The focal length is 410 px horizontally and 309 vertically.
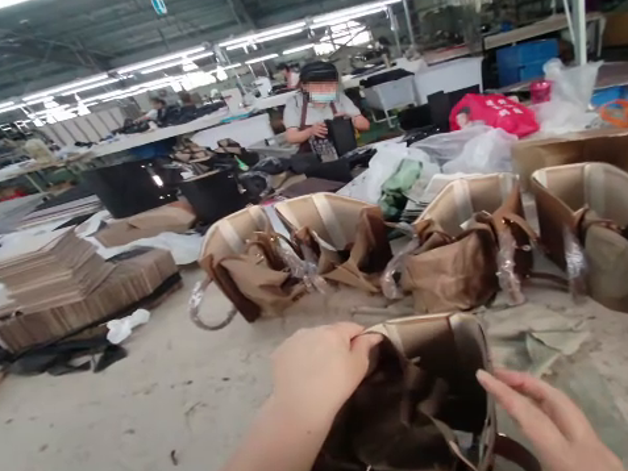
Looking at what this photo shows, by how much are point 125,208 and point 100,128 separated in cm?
618.3

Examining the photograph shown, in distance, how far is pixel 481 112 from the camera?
1.31 m

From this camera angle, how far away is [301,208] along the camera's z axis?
875 millimetres

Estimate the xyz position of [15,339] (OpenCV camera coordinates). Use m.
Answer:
(-0.636, 0.295, 0.914)

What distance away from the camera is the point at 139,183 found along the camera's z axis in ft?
4.62

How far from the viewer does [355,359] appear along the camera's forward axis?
355mm

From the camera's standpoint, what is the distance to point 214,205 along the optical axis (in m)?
1.35

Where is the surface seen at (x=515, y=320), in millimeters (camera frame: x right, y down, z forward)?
(295, 165, 581)

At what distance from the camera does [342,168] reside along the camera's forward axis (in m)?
1.42

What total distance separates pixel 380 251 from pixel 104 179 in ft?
3.34

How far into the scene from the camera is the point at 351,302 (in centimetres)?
79.4

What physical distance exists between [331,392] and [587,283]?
0.40m

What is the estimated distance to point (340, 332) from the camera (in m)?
0.36

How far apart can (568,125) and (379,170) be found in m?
0.84

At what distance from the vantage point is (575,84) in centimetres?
142.4

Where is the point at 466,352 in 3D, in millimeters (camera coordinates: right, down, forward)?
(159, 162, 418)
